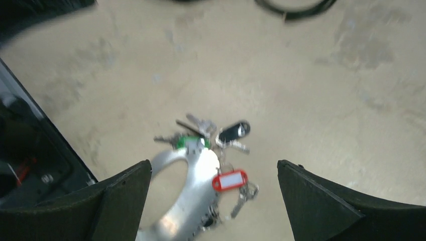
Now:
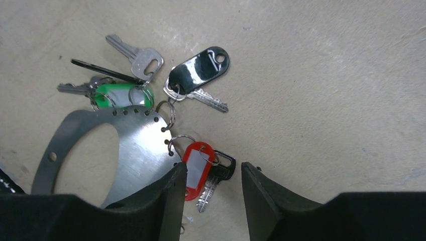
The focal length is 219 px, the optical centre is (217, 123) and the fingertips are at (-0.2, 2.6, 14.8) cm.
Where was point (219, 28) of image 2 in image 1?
[245, 112]
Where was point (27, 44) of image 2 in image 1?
[140, 116]
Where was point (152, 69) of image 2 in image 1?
[210, 130]
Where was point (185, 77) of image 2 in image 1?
[228, 133]
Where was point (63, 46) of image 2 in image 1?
[160, 118]
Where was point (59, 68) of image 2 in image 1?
[156, 129]
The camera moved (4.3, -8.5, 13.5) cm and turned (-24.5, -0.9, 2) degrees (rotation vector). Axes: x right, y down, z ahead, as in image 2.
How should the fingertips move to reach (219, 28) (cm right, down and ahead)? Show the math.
Same point in image 1: (245, 112)
Lens distortion: small
Corrected for the turn = (245, 112) rotated by (24.5, 0.9, -2) degrees = (250, 8)
Parallax in x = 250 − 219 = 31 px
Pixels from centre = 250 − 217 = 33 px
Depth = (focal length × move right − pixels from centre × move ahead) / parallax = (219 × 4.3 − 33 × 13.5) / 31 = (941.7 − 445.5) / 31 = 496.2 / 31 = 16.0 cm
Right of the camera = (x − centre x) × depth / focal length = (219 − 217) × 16.0 / 219 = 0.1 cm
Down from the camera = (y − centre y) × depth / focal length = (28 − 123) × 16.0 / 219 = -6.9 cm
Offset = (right, down, depth) − fingertips = (0.1, -6.9, 16.0) − (-0.2, 2.6, 14.8) = (0.3, -9.5, 1.2) cm
Is that point where the fingertips would close? no
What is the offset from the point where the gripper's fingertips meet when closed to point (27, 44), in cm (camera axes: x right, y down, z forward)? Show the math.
Same point in image 1: (140, 116)
Lens distortion: small
Corrected for the turn = (140, 116) rotated by (24.5, 0.9, -2) degrees = (134, 18)
Parallax in x = 134 − 27 = 107 px
Pixels from centre = 134 − 217 = -83 px
Depth = (focal length × move right − pixels from centre × move ahead) / parallax = (219 × 4.3 − (-83) × 13.5) / 107 = (941.7 − (-1120.5)) / 107 = 2062.2 / 107 = 19.3 cm
Right of the camera ≈ -17.0 cm
Down from the camera ≈ -7.1 cm
Offset = (right, down, depth) − fingertips = (-17.0, -7.1, 19.3) − (-0.2, 2.6, 14.8) = (-16.8, -9.7, 4.5) cm
Is that point where the fingertips would close? no
